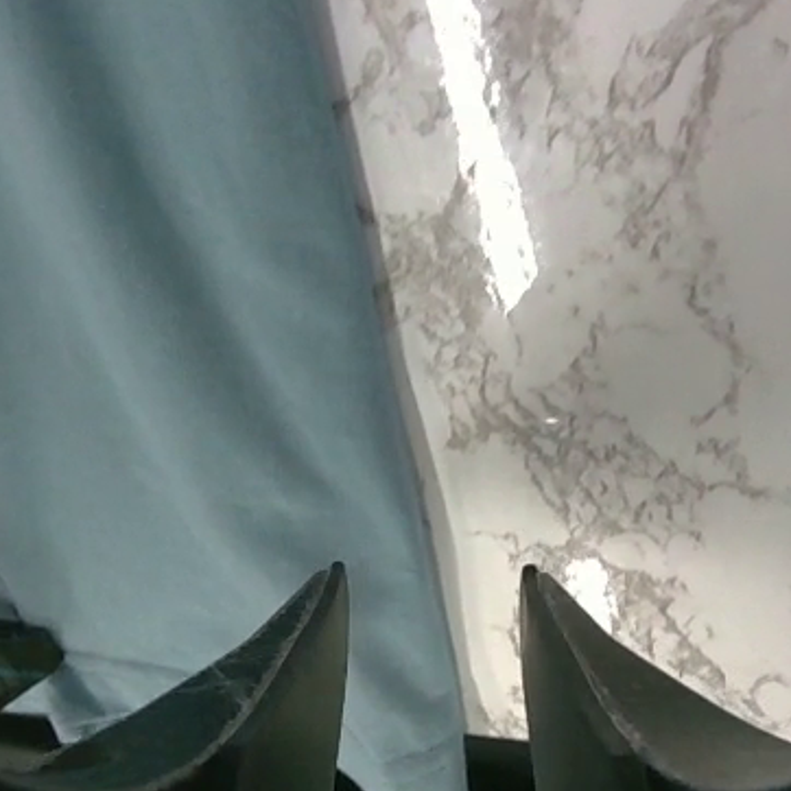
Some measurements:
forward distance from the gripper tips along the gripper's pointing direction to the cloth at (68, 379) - 0.06m.
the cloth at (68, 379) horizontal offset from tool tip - Left by 0.08m.
